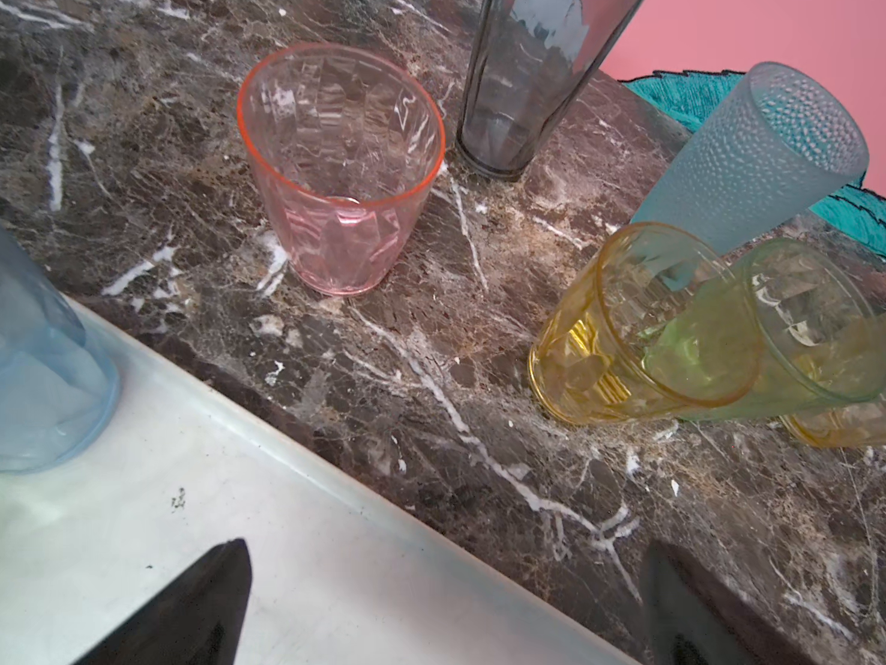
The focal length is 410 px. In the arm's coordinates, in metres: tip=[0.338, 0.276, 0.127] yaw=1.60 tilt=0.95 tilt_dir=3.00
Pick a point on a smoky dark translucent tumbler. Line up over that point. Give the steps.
Smoky dark translucent tumbler: at (557, 8)
Going straight down, the gripper lands at: (383, 558)
Gap right in the picture ≈ 0.063 m
Gap up in the picture ≈ 0.237 m
Picture right, in the arm's axes = (cos(yaw), sin(yaw)) = (cos(1.60), sin(1.60)) = (-0.029, 1.000)
Picture up, in the arm's axes = (-sin(yaw), cos(yaw)) = (-1.000, -0.029)
Move = gap right × picture right + gap up × picture up = 0.063 × (-0.029, 1.000) + 0.237 × (-1.000, -0.029) = (-0.239, 0.056) m
New position = tip + move = (0.338, 0.276) + (-0.239, 0.056) = (0.099, 0.332) m
Distance to move = √((-0.239)² + 0.056²) = 0.245 m
Lined up already (within 0.02 m)? 0.245 ≥ 0.02, so no
